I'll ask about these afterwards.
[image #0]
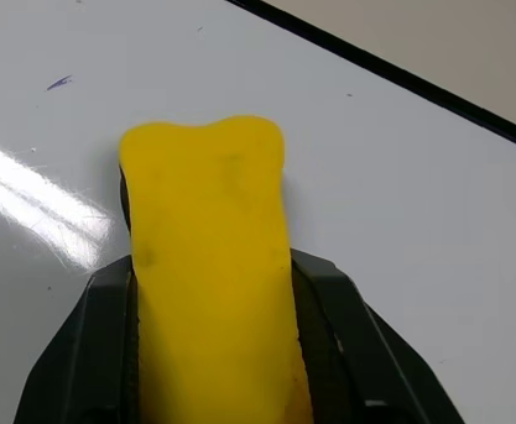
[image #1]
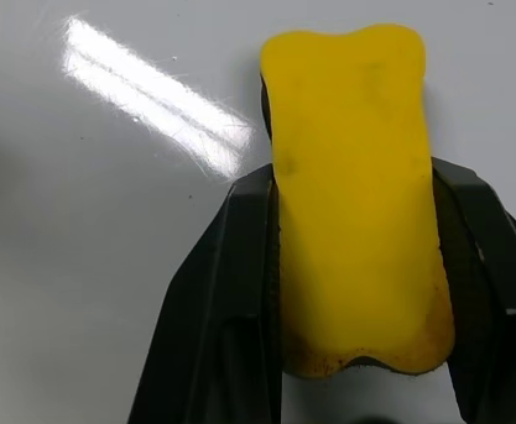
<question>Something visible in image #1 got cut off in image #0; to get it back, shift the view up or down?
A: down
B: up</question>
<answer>A</answer>
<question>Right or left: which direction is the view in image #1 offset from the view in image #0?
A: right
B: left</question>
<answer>B</answer>
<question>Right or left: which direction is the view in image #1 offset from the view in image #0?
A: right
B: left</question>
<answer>B</answer>
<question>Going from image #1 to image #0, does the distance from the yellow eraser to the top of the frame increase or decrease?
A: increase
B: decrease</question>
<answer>A</answer>
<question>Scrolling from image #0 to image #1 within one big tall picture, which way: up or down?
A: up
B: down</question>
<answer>B</answer>
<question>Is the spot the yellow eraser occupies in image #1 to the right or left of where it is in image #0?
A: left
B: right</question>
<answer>B</answer>
